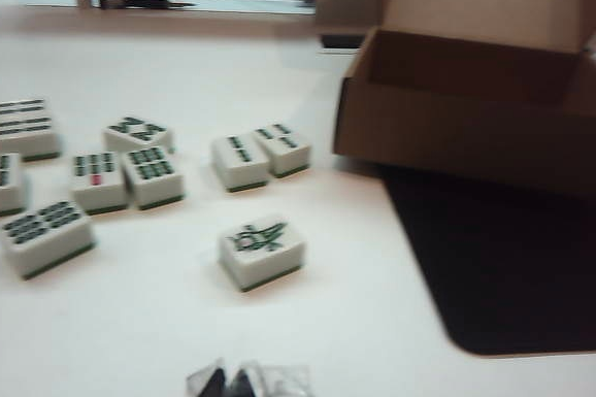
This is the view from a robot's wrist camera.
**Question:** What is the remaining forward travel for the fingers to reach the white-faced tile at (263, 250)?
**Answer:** Moving straight along its axis, the tool tip reaches the level of the white-faced tile at (263, 250) after 6.1 inches.

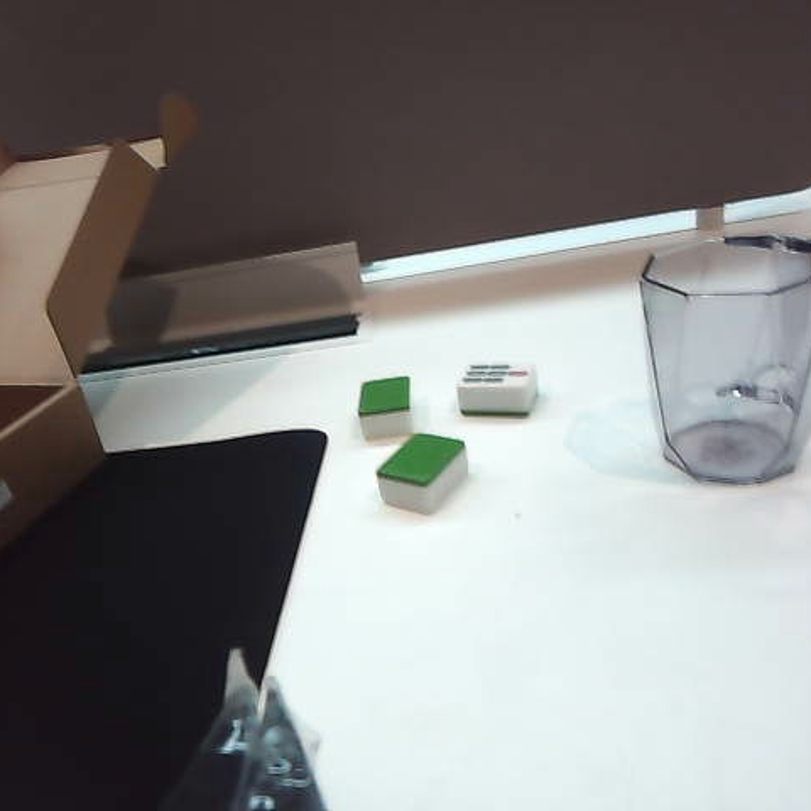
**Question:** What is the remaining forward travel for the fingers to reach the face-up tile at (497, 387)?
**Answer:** Moving straight along its axis, the tool tip reaches the level of the face-up tile at (497, 387) after 13.6 inches.

